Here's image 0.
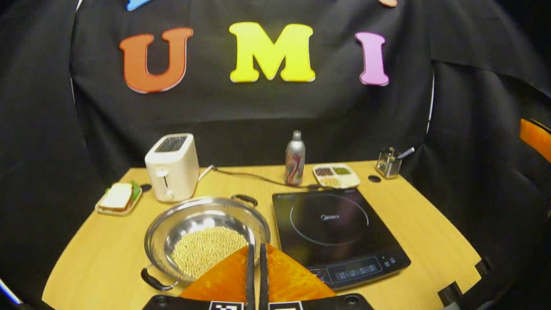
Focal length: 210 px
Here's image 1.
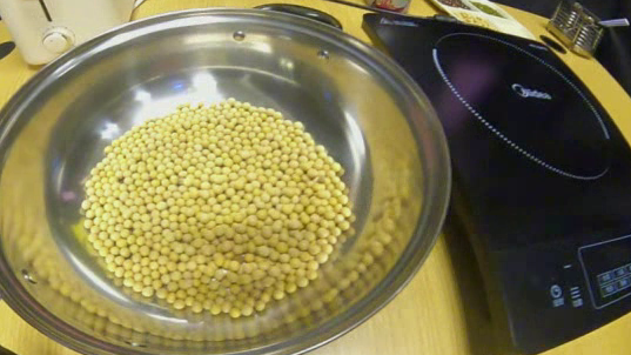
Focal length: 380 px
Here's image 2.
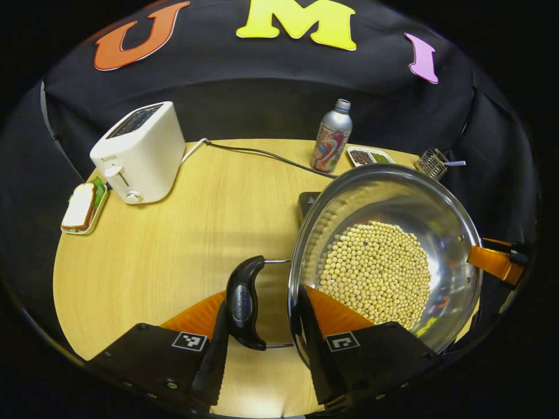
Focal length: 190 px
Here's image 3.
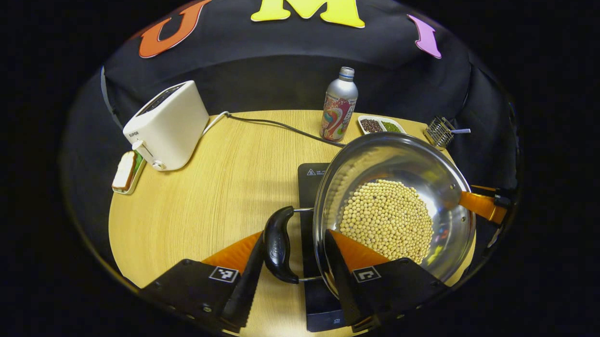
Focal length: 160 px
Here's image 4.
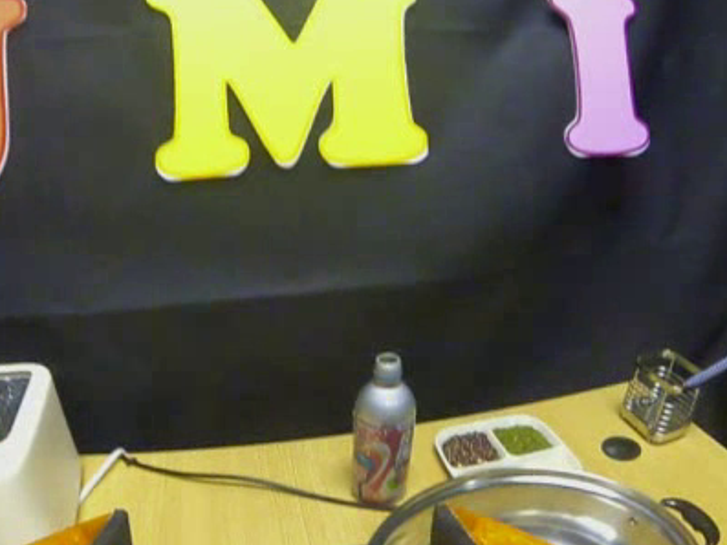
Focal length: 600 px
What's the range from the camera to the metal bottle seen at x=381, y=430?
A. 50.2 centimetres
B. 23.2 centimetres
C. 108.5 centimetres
A
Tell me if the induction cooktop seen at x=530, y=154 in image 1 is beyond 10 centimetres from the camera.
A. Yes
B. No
A
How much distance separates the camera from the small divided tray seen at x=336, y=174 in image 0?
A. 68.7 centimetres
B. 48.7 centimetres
A
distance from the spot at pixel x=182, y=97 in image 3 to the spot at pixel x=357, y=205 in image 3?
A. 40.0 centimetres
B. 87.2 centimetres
A
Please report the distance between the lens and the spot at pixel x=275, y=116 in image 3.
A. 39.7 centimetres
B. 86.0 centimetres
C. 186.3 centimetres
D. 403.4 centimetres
A
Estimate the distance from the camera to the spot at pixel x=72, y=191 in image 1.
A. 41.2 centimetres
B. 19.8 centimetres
B
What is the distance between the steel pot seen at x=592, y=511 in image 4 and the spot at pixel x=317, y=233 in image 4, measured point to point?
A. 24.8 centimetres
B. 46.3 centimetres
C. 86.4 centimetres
B
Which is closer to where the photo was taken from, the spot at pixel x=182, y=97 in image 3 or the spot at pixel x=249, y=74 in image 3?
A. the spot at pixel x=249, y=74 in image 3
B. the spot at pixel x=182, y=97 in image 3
B
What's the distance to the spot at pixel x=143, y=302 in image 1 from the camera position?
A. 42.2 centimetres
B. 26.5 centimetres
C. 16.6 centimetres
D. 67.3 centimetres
C
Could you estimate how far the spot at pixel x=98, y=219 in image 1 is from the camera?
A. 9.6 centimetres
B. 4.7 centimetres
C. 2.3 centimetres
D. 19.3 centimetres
D
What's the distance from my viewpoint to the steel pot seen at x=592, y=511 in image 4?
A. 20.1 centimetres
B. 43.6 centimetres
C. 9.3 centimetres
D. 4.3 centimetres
B
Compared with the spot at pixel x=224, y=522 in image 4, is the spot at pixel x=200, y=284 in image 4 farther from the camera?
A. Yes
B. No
A
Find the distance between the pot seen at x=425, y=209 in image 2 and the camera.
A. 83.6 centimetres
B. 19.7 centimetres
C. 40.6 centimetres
B
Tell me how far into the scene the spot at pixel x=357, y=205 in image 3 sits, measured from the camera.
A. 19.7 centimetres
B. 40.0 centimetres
A
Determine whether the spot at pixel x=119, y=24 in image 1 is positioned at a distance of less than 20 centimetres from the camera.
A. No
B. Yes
A
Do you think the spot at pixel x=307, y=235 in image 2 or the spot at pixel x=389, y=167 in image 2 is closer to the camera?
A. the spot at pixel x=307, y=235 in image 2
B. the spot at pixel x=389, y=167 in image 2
A
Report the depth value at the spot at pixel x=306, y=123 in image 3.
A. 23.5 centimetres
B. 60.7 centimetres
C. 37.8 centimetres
C
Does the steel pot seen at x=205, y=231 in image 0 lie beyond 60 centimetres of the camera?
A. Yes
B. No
B
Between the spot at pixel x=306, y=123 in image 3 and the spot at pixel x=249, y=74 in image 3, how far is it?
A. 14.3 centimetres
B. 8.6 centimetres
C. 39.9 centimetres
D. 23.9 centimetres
D
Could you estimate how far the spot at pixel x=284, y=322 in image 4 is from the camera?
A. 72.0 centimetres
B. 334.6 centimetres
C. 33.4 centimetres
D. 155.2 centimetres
A
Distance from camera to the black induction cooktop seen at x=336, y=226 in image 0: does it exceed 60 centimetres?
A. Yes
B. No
B
